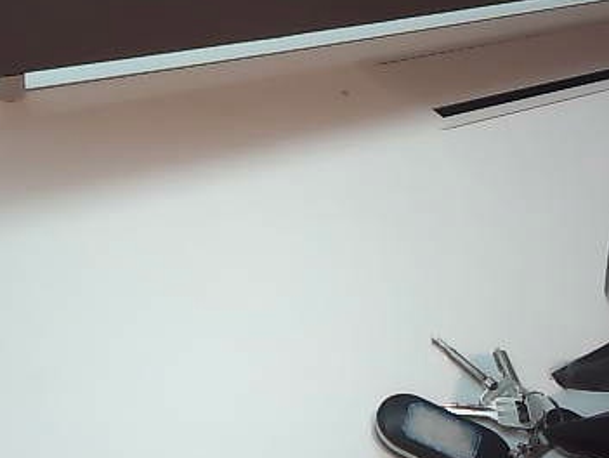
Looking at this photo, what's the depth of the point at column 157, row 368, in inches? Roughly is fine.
16 in.

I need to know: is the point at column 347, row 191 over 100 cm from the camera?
No.

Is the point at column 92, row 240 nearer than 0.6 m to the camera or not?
Yes.

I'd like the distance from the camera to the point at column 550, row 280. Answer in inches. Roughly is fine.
21 in.

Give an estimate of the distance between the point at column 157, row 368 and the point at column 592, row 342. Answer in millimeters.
264 mm.

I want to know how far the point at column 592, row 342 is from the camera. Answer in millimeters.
488 mm.

